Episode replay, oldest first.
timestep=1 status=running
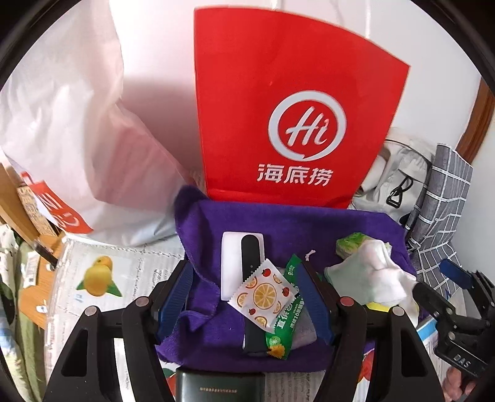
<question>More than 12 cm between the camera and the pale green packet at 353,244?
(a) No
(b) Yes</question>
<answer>b</answer>
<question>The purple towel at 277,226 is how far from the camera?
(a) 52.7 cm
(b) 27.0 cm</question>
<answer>b</answer>
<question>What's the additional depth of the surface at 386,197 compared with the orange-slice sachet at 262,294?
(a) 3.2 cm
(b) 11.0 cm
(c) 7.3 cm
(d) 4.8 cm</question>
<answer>c</answer>
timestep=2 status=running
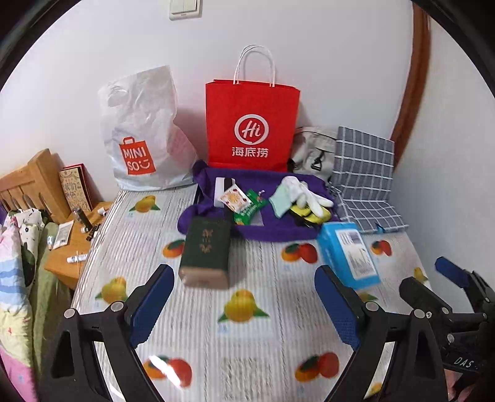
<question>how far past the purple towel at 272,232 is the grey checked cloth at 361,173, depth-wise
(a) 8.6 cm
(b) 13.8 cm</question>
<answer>a</answer>
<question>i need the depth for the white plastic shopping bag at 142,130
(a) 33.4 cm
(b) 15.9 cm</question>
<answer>a</answer>
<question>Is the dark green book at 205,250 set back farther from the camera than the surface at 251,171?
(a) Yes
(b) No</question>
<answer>b</answer>
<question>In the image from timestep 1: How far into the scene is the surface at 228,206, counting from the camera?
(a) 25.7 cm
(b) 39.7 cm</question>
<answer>a</answer>
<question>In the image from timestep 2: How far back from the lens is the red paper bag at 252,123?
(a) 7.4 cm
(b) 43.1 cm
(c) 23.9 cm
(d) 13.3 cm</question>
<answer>b</answer>
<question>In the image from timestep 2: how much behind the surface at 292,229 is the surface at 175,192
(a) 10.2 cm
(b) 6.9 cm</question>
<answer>a</answer>
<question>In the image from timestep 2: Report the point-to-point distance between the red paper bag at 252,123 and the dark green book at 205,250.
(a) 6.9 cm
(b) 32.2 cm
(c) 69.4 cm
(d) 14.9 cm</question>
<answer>b</answer>
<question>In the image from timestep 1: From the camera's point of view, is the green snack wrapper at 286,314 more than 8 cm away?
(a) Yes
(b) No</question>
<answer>a</answer>
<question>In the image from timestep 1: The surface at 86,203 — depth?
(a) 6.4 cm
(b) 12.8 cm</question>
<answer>b</answer>
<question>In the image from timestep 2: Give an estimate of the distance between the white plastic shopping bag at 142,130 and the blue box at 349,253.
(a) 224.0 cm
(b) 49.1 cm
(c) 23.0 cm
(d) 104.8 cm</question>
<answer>b</answer>
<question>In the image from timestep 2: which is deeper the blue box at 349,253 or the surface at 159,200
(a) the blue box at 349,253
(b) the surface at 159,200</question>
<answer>b</answer>
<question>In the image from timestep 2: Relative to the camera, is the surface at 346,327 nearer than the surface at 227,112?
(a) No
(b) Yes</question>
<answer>b</answer>
